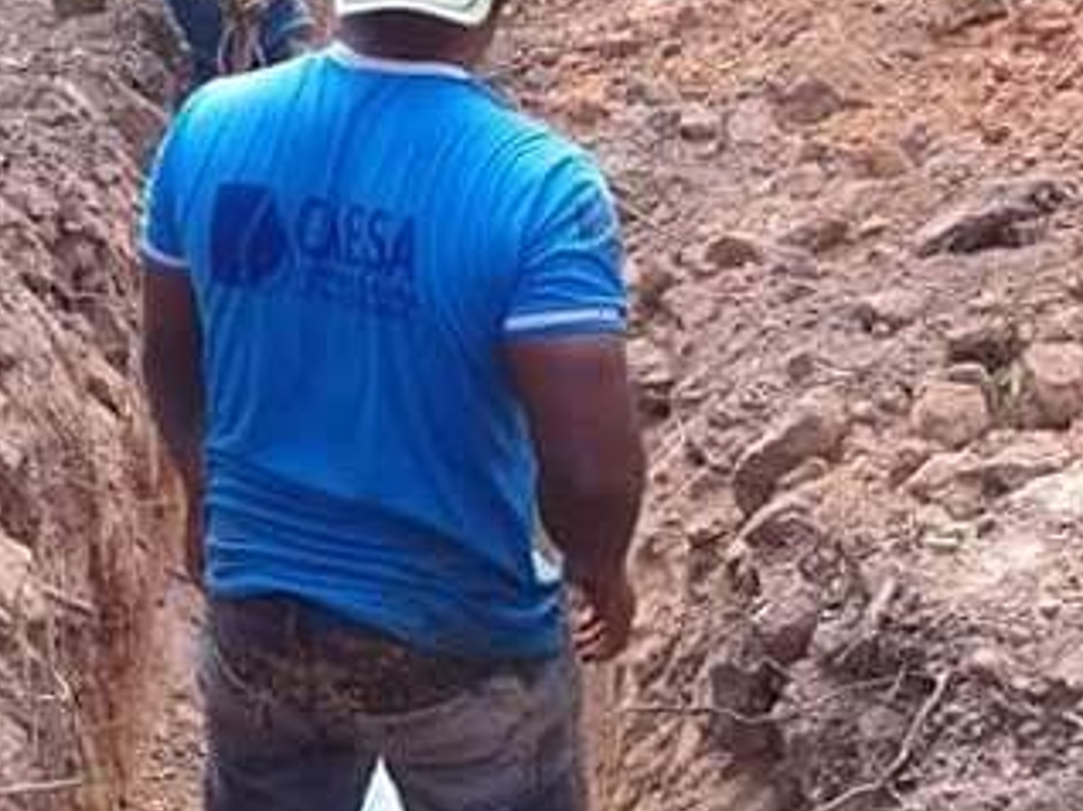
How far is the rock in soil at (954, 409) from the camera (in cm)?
467.6
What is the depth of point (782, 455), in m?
4.832
